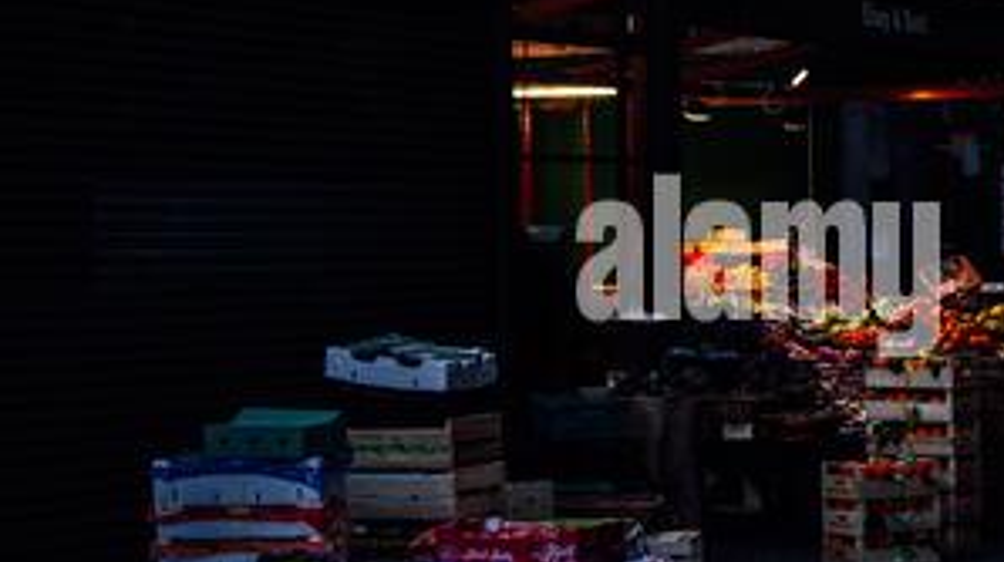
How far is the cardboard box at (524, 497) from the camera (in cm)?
1287.5
